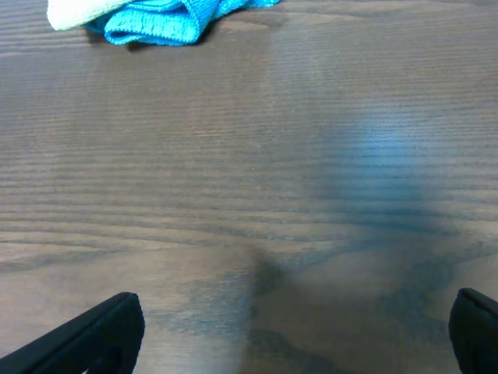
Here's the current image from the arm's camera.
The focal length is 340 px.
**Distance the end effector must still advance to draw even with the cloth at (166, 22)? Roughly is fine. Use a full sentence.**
The remaining forward travel before the fingers are even with the cloth at (166, 22) is 21 cm.

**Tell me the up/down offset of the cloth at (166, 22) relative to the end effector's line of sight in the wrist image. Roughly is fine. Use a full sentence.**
In the gripper's frame, the cloth at (166, 22) sits relative to its pointing line, up or down, at 7 cm up.

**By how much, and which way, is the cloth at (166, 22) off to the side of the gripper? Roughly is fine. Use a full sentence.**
The left/right displacement of the cloth at (166, 22) relative to the tool tip is 9 cm left.

